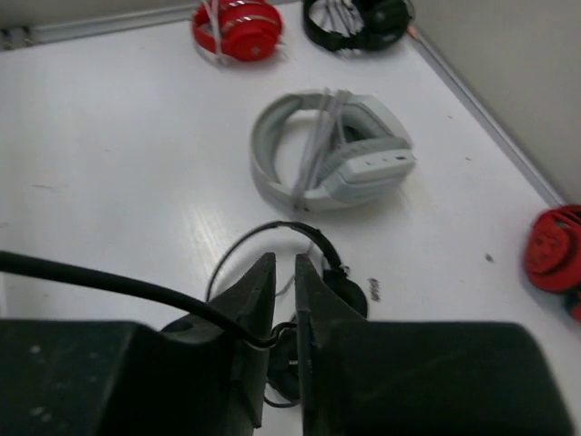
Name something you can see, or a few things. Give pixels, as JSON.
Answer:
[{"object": "thin dark cable", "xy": [108, 286]}]

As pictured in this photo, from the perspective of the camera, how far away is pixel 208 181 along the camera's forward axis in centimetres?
47.4

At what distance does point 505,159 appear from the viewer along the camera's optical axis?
21.56 inches

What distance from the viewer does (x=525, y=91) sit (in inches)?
21.21

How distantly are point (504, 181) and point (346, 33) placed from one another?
1.189ft

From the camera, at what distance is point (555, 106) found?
19.87 inches

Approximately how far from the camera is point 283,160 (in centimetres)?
50.1

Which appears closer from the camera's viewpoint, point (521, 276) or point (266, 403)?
point (266, 403)

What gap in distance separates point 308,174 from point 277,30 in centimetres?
27.7

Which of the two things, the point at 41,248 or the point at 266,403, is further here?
the point at 41,248

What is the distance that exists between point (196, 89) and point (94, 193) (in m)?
0.217

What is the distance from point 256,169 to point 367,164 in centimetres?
13.7

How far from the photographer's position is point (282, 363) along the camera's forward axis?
349 millimetres

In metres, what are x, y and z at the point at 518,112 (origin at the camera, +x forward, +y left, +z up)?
(0.561, -0.368, 0.170)

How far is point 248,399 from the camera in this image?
0.272 ft

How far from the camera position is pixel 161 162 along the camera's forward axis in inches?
18.91

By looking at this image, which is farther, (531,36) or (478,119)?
(478,119)

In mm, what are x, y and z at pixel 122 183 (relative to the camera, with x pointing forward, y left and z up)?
(460, 215, 44)
